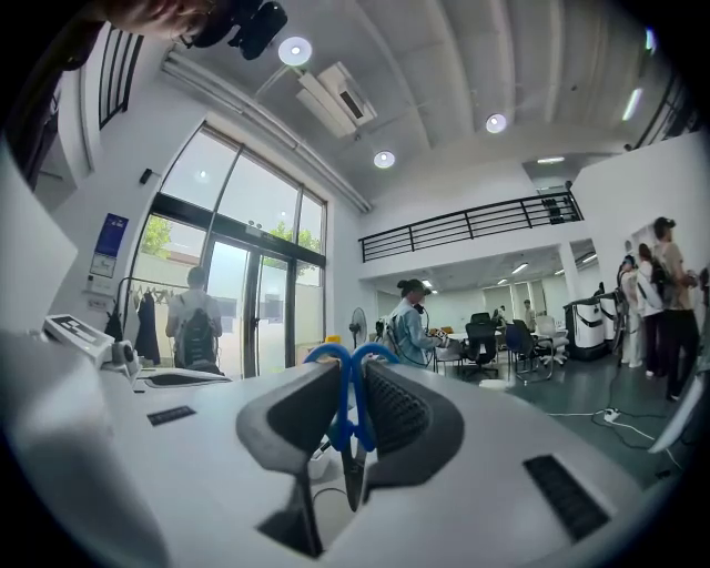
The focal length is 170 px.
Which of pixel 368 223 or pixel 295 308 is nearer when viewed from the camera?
pixel 295 308

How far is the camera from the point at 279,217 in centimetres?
308.8

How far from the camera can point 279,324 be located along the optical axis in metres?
2.757

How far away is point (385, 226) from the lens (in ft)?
15.595

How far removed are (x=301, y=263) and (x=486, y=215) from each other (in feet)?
14.634

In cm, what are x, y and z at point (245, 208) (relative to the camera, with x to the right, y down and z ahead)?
(-197.2, -127.0, 248.2)

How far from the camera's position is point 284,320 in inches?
113.20

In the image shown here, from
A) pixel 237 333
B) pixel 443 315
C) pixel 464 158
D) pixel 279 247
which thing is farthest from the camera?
pixel 443 315

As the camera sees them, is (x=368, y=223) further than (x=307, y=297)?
Yes

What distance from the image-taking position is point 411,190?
4.433m

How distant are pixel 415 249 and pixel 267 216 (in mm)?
3504

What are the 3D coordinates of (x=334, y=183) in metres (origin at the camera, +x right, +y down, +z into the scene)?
(-0.613, -2.562, 4.043)

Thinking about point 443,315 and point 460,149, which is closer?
point 460,149

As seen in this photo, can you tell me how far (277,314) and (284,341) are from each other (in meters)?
0.507

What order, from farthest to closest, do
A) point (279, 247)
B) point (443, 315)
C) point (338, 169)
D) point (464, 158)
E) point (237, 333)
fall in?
point (443, 315) → point (338, 169) → point (464, 158) → point (279, 247) → point (237, 333)

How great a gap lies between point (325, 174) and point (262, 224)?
2.104 m

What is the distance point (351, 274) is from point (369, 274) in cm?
55.8

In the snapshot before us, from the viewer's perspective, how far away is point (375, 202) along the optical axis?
509.5 cm

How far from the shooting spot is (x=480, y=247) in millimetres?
3183

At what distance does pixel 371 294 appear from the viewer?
529.2 centimetres

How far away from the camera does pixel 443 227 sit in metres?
3.824

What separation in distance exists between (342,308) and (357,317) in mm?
767

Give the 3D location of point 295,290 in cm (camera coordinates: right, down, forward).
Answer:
(-124.9, 20.6, 323.5)
